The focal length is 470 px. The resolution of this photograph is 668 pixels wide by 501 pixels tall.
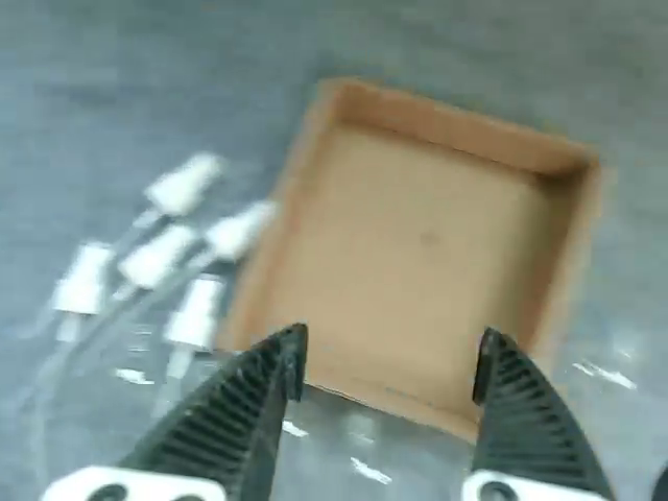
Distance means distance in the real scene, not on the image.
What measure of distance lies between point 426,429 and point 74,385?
0.676 ft

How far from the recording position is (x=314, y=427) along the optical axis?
268 millimetres

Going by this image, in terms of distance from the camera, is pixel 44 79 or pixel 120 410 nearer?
pixel 120 410

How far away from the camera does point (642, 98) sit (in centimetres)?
27.8

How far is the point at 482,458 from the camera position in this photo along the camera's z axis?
82mm

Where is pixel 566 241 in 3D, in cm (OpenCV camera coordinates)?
(12.4, -0.5, 26.5)

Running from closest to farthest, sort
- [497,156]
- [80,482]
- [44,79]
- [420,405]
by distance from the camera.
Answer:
[80,482] < [420,405] < [497,156] < [44,79]

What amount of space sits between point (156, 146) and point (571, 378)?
28.0 cm

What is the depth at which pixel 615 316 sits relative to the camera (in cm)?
26.6

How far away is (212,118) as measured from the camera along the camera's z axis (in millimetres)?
293

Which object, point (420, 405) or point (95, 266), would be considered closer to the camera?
point (420, 405)

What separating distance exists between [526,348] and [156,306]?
0.214 metres

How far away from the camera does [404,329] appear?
26.8cm

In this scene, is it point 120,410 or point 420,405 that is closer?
point 420,405

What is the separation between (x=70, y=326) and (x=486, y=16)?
12.39 inches

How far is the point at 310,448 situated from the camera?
267 millimetres

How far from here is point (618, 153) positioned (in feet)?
0.904

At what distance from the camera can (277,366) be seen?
10.9cm

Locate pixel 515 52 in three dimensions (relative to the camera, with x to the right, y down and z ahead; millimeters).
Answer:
(102, -120, 287)

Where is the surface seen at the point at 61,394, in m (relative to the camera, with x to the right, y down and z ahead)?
(-0.168, 0.084, 0.278)

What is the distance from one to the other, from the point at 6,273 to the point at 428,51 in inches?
11.51

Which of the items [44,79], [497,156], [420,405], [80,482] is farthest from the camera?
[44,79]

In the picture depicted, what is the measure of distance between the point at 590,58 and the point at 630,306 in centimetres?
14.8
